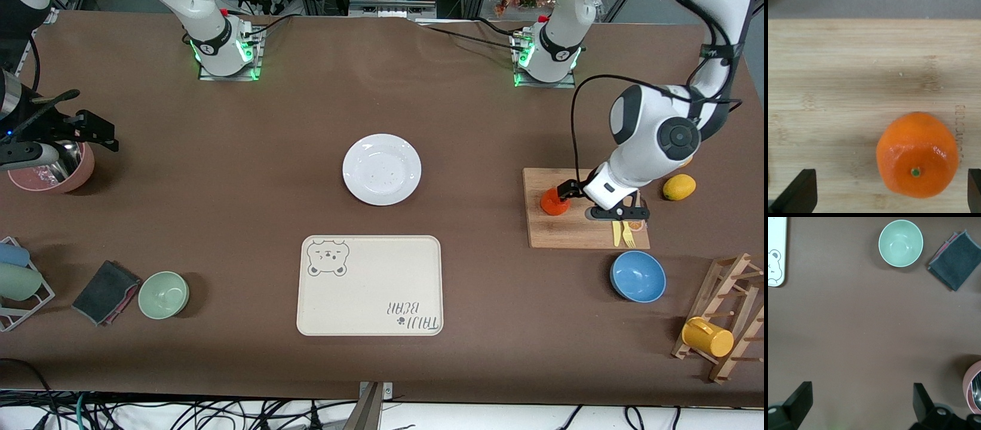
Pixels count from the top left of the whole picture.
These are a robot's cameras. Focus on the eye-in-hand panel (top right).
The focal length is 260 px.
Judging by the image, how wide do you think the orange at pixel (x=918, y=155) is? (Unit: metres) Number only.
0.072
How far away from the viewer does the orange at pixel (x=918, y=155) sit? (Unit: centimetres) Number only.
20.7
